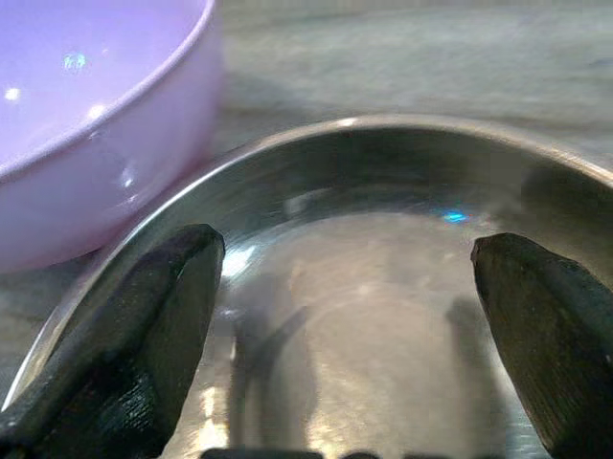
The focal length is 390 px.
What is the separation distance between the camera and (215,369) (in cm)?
10.9

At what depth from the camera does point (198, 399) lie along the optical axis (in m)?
0.104

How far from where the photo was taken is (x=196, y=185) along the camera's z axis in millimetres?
116

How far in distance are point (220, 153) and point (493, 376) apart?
0.112 meters

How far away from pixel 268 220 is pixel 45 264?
6.5 centimetres

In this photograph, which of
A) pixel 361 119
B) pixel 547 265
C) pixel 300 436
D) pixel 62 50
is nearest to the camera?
pixel 547 265

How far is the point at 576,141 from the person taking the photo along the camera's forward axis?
12.5 cm

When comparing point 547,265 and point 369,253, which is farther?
point 369,253

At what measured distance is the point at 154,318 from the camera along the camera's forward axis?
2.47 inches

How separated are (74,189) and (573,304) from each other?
0.342 ft

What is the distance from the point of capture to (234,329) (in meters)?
0.116

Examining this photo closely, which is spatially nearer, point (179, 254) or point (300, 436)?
point (179, 254)

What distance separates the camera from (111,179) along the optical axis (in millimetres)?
98

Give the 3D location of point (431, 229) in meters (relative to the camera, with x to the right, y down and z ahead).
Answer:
(0.040, 0.001, 0.124)

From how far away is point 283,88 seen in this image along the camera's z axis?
17.0 cm

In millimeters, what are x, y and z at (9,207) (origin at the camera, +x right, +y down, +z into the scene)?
(-64, -4, 83)

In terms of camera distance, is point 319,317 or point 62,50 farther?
point 62,50

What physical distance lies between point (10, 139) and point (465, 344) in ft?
0.622

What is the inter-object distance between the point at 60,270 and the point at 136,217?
0.037 meters

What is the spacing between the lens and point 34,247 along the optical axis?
3.81 inches

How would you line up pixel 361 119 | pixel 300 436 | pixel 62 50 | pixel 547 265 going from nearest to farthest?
pixel 547 265
pixel 300 436
pixel 361 119
pixel 62 50

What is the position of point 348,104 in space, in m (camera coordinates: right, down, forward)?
(0.016, -0.048, 0.154)

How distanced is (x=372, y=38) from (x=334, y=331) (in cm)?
14.2
